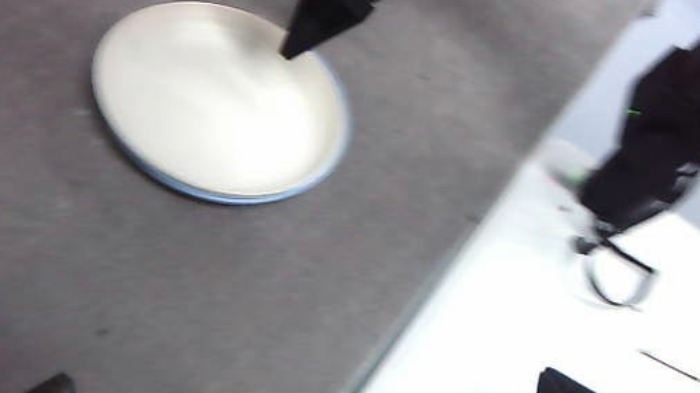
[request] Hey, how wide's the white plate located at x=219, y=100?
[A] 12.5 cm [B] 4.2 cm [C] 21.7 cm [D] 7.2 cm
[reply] C
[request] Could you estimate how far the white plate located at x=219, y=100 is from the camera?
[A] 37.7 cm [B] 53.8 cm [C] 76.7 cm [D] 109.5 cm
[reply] B
